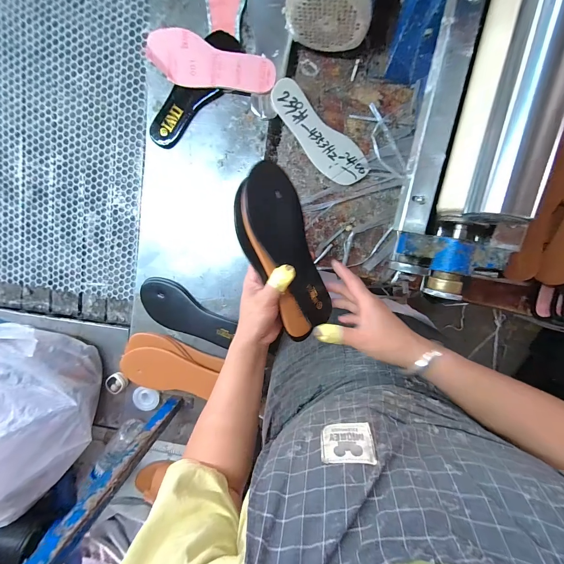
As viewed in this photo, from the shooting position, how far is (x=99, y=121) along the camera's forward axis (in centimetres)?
55.5

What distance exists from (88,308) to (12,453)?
0.281 metres

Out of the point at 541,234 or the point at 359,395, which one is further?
the point at 541,234

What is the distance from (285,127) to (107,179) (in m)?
0.391

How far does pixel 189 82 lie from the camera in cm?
50.0

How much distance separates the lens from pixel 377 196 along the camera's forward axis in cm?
53.6

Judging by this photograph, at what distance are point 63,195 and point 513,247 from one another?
0.794 m

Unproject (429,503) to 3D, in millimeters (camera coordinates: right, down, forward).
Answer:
(100, 151, 183)

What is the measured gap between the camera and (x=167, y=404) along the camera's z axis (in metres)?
0.553

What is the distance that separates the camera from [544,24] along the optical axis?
8.45 inches

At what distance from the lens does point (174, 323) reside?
0.554 metres

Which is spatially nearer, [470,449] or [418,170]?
[470,449]

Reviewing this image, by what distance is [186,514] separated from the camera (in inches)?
9.79

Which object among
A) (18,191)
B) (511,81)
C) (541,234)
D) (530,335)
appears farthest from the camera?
(530,335)

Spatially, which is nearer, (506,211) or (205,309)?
(506,211)

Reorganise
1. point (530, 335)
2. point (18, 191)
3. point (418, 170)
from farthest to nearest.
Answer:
point (530, 335)
point (18, 191)
point (418, 170)

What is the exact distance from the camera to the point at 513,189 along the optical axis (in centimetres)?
22.9

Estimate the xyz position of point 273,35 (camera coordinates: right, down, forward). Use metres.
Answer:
(-0.016, -0.442, 0.483)

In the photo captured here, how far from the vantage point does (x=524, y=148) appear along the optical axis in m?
0.222

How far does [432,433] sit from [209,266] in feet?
1.529

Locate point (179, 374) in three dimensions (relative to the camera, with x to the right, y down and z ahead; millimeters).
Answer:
(-217, 196, 570)

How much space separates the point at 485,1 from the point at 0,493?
100.6cm

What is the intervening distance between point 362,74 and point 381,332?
49.0 centimetres
